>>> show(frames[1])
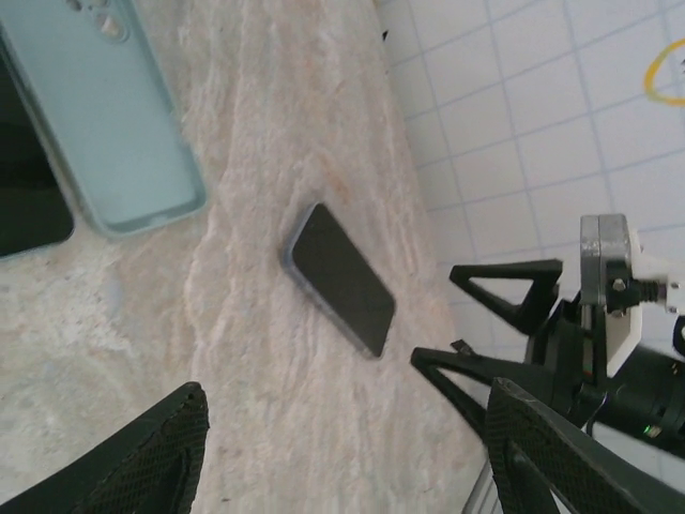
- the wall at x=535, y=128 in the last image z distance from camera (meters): 0.52
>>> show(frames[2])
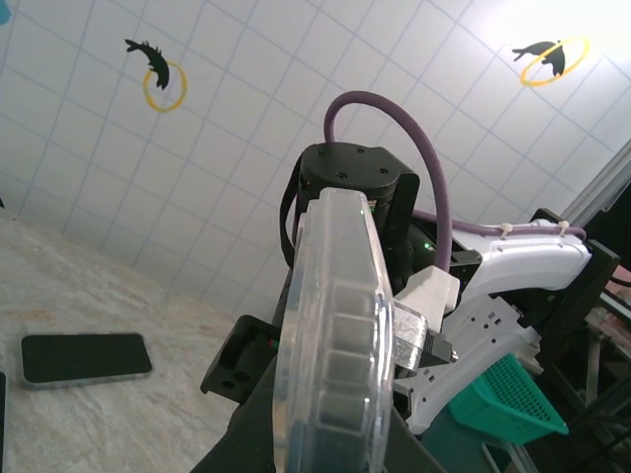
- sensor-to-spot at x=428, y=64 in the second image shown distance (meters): 0.65
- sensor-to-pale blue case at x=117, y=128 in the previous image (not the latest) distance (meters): 0.24
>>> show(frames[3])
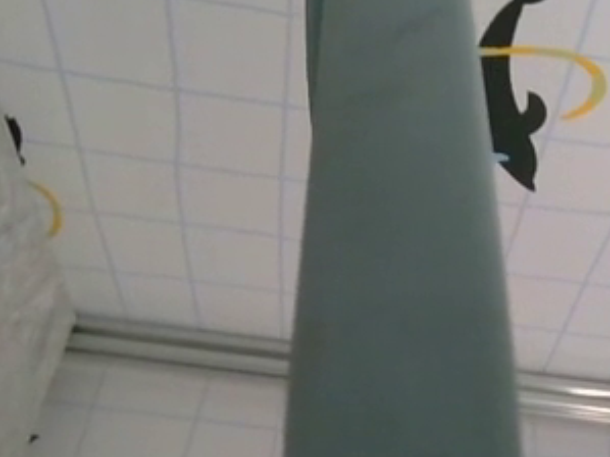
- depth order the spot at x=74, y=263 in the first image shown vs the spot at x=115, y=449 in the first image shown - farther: spot at x=74, y=263 in the first image shown
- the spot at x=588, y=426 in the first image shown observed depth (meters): 0.24
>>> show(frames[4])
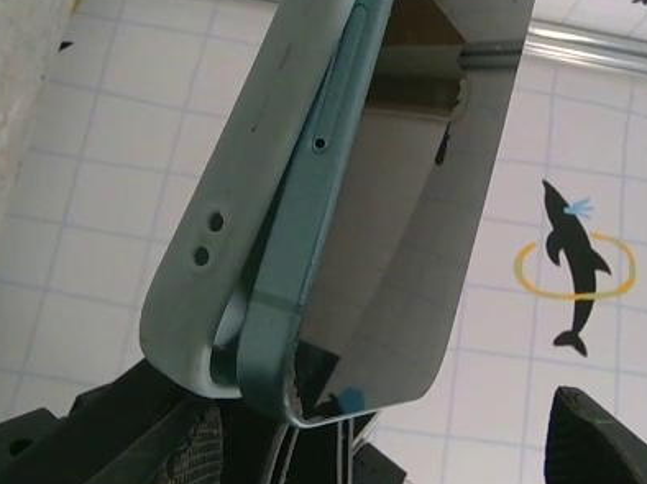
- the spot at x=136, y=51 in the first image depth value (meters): 0.25
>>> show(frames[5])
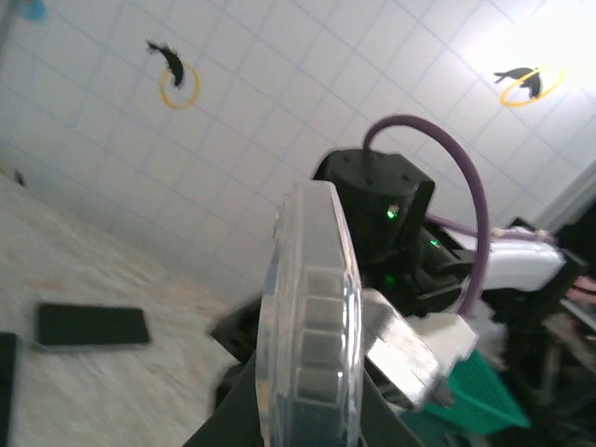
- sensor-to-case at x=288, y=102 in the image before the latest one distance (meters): 0.08
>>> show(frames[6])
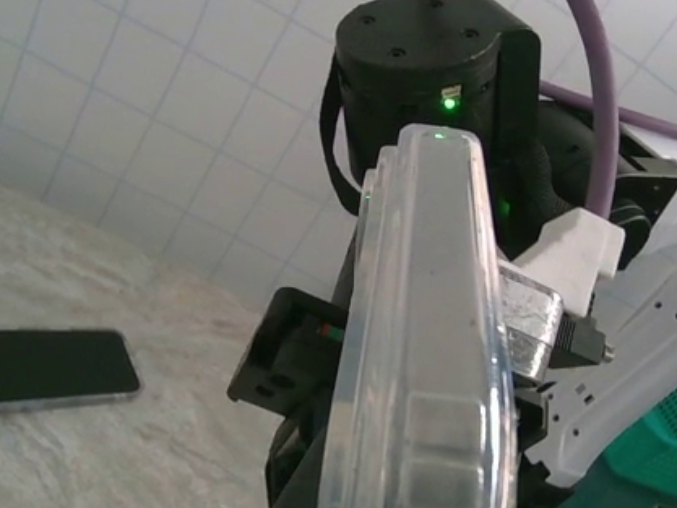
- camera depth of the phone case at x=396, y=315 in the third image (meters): 0.05
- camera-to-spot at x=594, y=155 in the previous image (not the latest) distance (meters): 0.72
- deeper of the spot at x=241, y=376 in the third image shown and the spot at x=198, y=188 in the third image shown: spot at x=241, y=376 in the third image shown
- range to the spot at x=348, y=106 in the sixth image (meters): 0.22
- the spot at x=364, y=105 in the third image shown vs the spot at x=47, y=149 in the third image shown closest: spot at x=364, y=105 in the third image shown
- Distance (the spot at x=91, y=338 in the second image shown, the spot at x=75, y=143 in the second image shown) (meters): 0.35
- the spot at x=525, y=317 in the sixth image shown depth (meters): 0.15
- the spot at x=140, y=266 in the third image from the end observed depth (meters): 0.66
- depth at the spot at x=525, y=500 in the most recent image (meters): 0.48
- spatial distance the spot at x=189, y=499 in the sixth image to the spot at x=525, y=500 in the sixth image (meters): 0.26
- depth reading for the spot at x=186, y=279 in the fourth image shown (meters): 0.08
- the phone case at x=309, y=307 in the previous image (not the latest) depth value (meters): 0.06
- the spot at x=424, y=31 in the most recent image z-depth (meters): 0.22
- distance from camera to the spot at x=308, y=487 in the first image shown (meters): 0.31
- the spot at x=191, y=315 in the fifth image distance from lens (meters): 0.64
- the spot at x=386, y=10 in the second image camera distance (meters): 0.61
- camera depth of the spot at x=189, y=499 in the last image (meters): 0.49
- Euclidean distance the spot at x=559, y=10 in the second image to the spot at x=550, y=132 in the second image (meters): 0.19
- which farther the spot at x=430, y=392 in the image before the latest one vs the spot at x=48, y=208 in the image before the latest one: spot at x=48, y=208 in the image before the latest one
